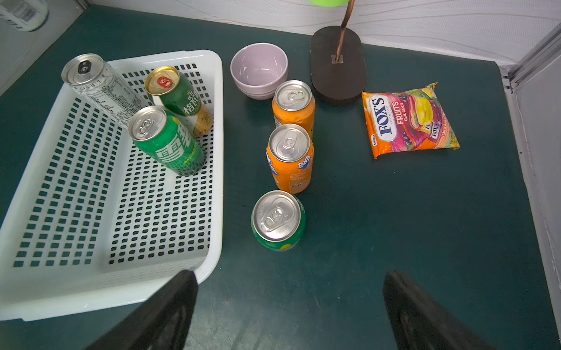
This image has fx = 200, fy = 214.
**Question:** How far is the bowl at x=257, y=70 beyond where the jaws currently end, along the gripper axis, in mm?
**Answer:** About 437 mm.

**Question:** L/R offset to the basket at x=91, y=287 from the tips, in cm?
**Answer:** Just about 22.9 cm to the left.

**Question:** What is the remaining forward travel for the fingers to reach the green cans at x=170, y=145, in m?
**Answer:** Around 0.212 m to go.

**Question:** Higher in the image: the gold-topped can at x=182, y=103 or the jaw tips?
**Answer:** The gold-topped can at x=182, y=103 is higher in the image.

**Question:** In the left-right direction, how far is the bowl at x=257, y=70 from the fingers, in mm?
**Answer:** Roughly 66 mm to the left.

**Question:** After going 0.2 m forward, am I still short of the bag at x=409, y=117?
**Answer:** yes

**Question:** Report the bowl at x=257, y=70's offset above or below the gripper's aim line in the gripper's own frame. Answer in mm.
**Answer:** The gripper's vertical error to the bowl at x=257, y=70, expressed in its own frame, is 81 mm up.

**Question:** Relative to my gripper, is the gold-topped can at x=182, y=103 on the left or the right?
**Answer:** Hmm, left.

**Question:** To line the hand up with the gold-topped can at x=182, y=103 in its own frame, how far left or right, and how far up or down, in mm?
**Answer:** Go 172 mm to the left and 37 mm up.

